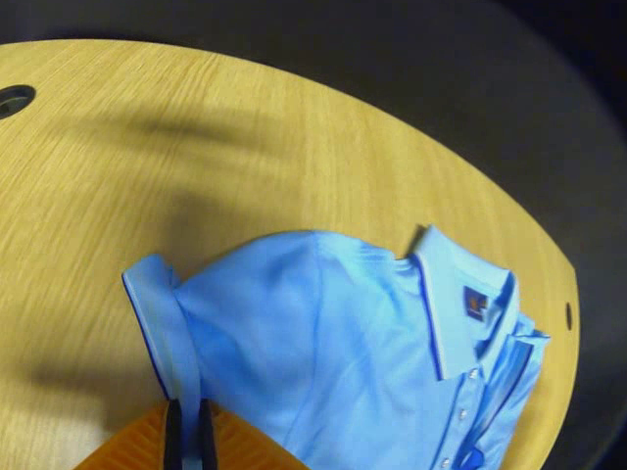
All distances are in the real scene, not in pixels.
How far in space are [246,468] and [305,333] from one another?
0.093 metres

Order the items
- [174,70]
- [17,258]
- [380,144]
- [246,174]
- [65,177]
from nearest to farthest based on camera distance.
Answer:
[17,258] → [65,177] → [246,174] → [174,70] → [380,144]

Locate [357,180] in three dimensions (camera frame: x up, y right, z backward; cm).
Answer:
(4.8, 3.6, -24.4)

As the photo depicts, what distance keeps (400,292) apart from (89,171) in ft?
0.709

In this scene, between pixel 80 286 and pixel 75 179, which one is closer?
pixel 80 286

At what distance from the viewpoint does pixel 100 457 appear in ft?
0.181

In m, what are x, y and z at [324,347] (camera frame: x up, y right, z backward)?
(-0.068, 0.009, -0.164)

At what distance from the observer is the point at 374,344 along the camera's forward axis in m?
0.180

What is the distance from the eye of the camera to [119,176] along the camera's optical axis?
0.519 ft

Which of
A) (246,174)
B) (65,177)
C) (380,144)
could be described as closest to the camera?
(65,177)

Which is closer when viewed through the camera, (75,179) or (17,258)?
(17,258)

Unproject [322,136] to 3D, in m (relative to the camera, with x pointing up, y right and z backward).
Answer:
(0.092, 0.014, -0.253)

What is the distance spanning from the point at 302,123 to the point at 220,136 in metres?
0.076

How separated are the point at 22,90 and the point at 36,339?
0.244 metres

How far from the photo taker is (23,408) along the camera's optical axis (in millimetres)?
79

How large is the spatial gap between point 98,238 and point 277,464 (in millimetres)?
150

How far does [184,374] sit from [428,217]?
0.784 ft

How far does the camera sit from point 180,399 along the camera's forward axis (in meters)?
0.113

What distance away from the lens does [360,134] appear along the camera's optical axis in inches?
11.04

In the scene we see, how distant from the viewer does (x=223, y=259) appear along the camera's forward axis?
16.4 centimetres

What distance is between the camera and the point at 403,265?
0.736 ft

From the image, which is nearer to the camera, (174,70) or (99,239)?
(99,239)

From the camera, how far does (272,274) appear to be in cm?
16.5
